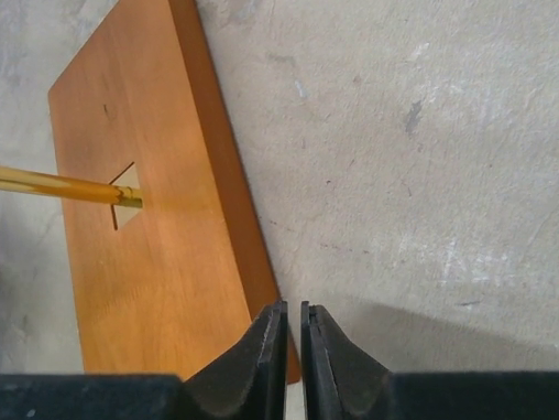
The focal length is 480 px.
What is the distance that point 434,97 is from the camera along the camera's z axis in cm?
15.6

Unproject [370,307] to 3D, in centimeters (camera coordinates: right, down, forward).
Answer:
(3.1, 3.3, 16.2)

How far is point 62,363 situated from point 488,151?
0.908 ft

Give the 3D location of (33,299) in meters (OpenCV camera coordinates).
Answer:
(-0.170, 0.062, 0.336)

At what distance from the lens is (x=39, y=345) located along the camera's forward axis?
0.323 metres

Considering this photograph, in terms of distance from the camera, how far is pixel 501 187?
0.139 meters

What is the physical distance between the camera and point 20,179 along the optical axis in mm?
192

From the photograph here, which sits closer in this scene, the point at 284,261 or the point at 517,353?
the point at 517,353

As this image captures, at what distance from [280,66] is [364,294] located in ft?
0.337

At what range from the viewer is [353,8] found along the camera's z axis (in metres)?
0.182

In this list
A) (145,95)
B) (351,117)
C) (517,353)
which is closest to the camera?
(517,353)

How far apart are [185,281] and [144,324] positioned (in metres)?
0.034

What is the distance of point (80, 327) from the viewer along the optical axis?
24.9cm

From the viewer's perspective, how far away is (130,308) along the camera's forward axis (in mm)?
220

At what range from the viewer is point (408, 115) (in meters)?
0.161

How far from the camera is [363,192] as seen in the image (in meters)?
0.170

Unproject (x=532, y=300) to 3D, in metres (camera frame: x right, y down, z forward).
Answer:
(0.071, 0.025, 0.129)

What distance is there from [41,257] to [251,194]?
0.203m

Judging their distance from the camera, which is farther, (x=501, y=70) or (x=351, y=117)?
(x=351, y=117)

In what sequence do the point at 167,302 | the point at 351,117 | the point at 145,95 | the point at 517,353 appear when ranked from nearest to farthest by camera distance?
the point at 517,353, the point at 351,117, the point at 167,302, the point at 145,95

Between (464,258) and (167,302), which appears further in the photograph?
(167,302)

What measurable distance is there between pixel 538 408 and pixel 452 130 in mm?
131

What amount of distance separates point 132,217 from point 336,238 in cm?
10.3
